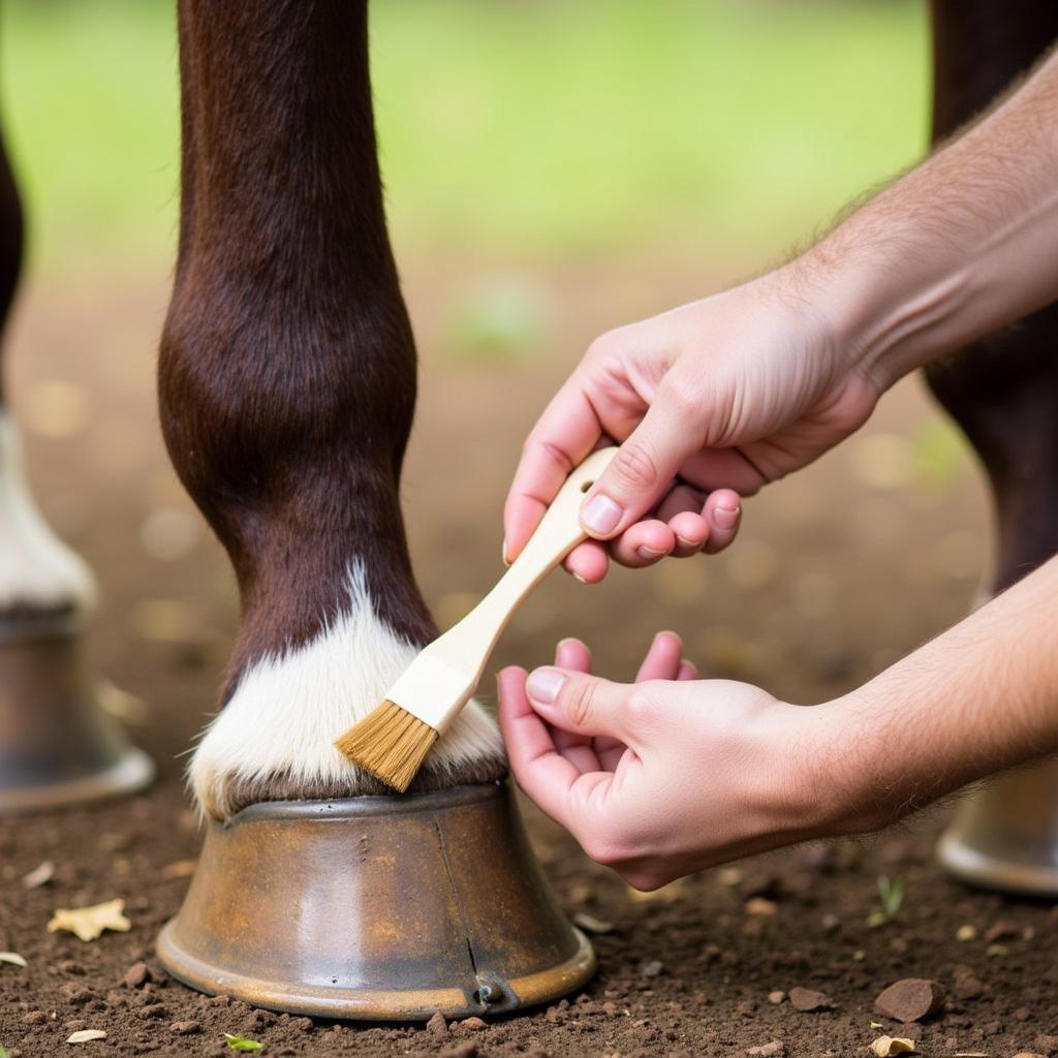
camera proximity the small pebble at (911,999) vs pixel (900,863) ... The small pebble at (911,999)
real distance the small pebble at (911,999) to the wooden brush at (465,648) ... 21.7cm
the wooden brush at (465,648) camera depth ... 90.5cm
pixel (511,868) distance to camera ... 92.0cm
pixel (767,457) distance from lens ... 101.7cm
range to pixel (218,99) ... 90.7cm
